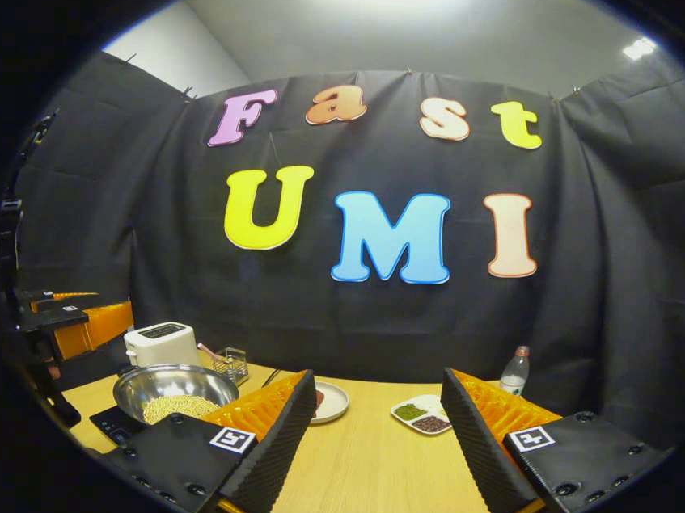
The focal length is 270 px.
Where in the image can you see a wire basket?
(231, 364)

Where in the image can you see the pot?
(171, 382)

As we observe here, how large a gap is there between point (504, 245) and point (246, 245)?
2.738 ft

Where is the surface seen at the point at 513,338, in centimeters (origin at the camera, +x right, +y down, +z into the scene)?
(53.6, 29.5, 65.1)

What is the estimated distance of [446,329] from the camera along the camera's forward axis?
0.705 meters

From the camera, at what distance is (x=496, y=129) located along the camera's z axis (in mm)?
746

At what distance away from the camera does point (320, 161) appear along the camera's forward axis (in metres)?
0.843

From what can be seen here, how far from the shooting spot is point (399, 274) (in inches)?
29.73

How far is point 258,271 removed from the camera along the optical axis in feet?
2.750

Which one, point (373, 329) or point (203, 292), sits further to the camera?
point (203, 292)

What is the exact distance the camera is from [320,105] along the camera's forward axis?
886 mm

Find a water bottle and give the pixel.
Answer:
(513,370)

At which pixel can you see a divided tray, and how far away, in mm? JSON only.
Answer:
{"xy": [423, 414], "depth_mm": 476}

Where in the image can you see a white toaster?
[162, 344]

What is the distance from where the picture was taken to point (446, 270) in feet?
2.376

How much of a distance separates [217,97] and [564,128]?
62.73 inches

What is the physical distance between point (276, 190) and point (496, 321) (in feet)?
2.854

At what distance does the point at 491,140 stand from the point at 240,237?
38.22 inches

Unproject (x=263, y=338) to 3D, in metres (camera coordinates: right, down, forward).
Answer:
(-0.279, 0.314, 0.820)

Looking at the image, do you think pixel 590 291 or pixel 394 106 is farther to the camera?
pixel 394 106

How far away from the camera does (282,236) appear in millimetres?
815
